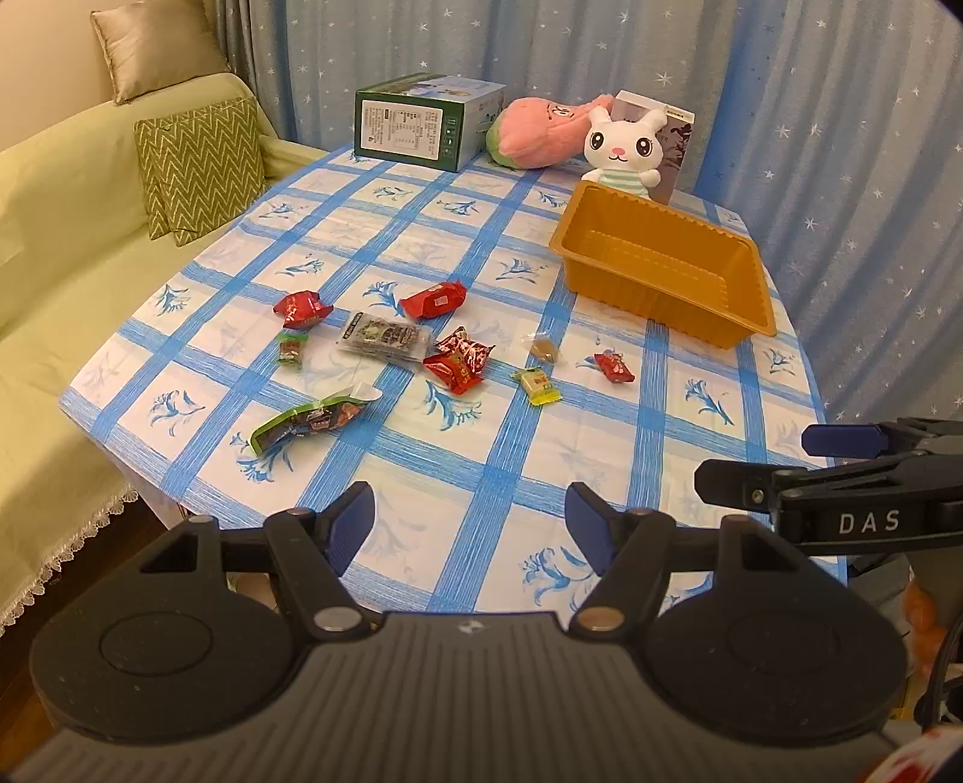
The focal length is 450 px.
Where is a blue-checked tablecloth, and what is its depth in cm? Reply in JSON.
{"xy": [482, 470], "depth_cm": 34.6}
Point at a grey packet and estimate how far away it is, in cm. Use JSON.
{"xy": [384, 335], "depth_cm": 40.5}
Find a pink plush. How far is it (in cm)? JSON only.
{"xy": [542, 135], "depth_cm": 67.2}
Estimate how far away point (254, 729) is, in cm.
3.6
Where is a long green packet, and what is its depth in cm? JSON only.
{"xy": [307, 419], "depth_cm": 33.2}
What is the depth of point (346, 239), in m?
0.542
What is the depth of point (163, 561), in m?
0.068
